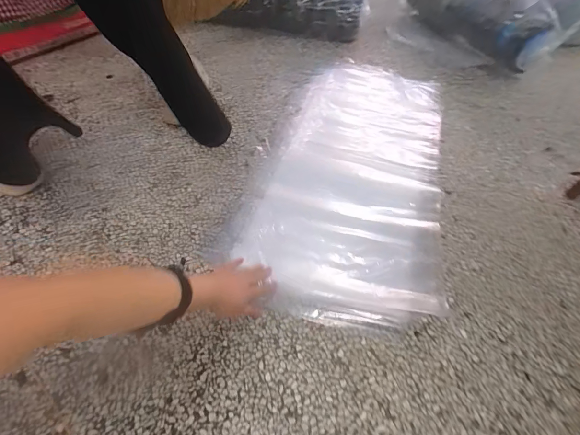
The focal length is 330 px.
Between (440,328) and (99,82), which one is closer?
(440,328)

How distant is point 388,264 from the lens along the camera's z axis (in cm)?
66.3

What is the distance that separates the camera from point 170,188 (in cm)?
76.6

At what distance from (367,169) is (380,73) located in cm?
46.4

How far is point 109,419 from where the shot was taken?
489 millimetres

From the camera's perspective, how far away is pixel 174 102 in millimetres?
695

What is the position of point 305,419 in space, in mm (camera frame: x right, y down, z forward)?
(23, 304, 502)

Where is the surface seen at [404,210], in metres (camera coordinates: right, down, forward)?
(0.256, -0.015, 0.743)

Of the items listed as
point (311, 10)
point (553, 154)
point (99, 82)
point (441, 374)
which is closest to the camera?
point (441, 374)

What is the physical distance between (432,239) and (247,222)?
394 mm

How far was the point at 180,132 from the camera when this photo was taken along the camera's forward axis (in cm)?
87.6

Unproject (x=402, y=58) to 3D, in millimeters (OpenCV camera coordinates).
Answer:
(400, -563, 1183)

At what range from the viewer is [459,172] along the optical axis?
835 mm

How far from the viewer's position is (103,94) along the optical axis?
3.166ft

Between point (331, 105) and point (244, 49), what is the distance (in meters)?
0.423

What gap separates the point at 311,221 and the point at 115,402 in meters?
0.464

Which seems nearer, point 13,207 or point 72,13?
point 13,207

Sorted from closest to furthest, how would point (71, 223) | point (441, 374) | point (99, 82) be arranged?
point (441, 374)
point (71, 223)
point (99, 82)

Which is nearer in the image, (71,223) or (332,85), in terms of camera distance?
(71,223)

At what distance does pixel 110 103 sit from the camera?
935 millimetres

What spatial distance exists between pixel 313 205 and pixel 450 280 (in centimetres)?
31.6

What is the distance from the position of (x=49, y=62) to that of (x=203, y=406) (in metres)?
1.124

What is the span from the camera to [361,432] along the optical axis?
49.5cm
